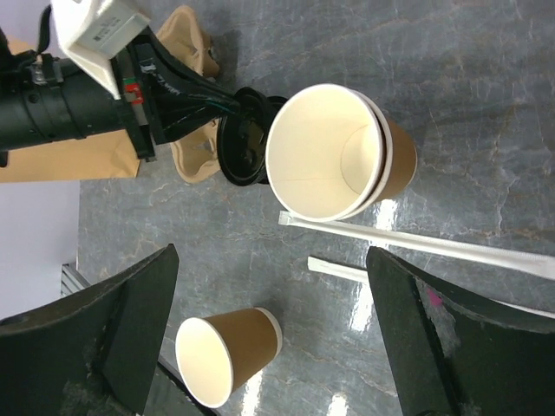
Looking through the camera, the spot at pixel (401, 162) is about 9 inches away.
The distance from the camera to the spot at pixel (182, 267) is 20 inches.
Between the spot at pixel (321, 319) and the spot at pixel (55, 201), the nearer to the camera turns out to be the spot at pixel (321, 319).
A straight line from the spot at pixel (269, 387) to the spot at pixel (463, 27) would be 16 inches long.
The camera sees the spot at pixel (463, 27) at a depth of 10 inches.
